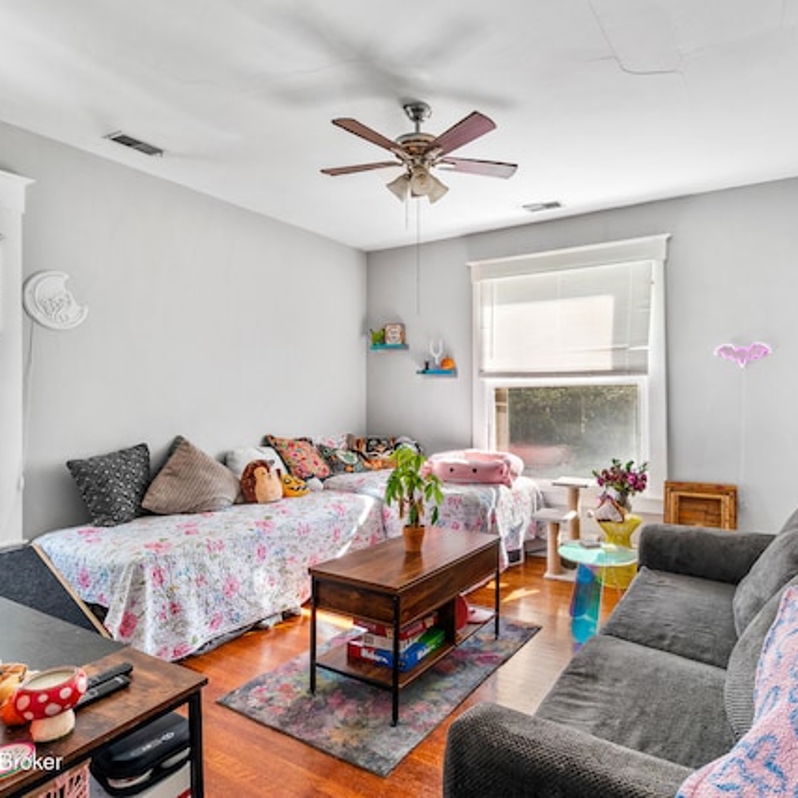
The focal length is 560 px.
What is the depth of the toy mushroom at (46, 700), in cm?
97.1
